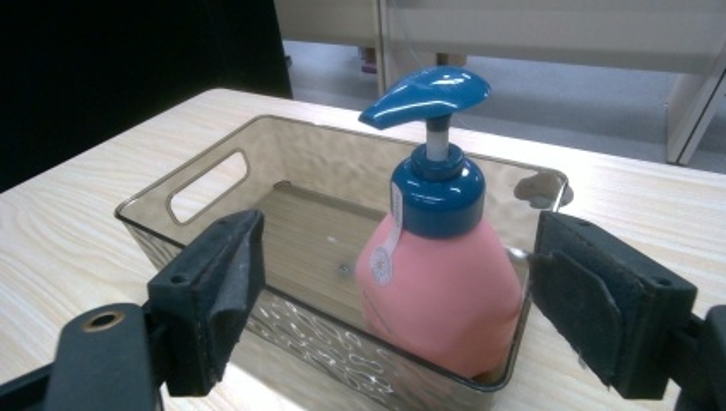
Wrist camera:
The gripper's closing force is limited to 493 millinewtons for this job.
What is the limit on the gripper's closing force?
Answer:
493 millinewtons
What distance separates the bin seen at 317,338 from the camera? Use centimetres. Number only.
Answer:
19.1
What's the camera's distance to the pink bottle seen at 437,290? Use centimetres. Number only.
Answer:
14.9
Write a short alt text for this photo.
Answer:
A pump dispenser stands in a see-through basket on a table, with dark gripper jaws on either side.
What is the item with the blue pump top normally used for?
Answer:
It is used to dispense a liquid such as soap or lotion when the top is pressed.
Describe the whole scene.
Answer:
A pink dispenser with a blue pump stands in a translucent brownish basket on a light wood-grain table. Black gripper jaws reach in from the left and right edges. Behind the table are pale panels and a grey floor.
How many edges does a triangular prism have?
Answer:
Nine edges
